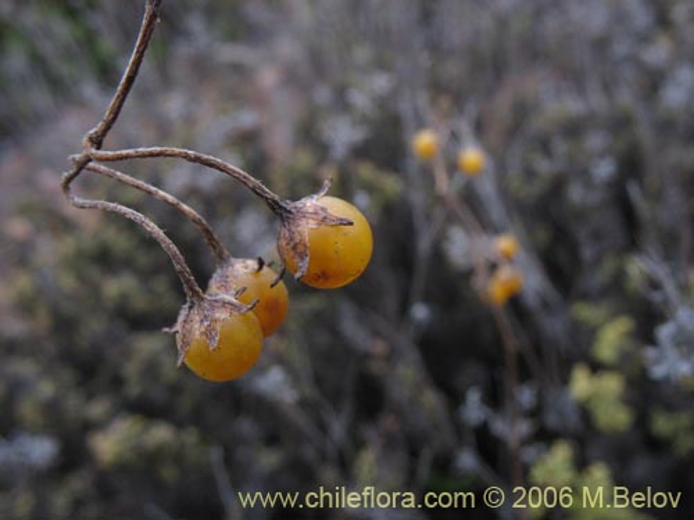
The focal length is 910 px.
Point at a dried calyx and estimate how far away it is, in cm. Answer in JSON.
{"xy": [301, 226], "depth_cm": 10.5}
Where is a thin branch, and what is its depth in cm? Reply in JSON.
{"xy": [200, 161], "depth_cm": 9.7}
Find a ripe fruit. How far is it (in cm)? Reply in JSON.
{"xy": [325, 243], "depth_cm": 10.4}
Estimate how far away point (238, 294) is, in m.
0.108
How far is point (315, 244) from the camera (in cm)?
10.4
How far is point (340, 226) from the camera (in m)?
0.104
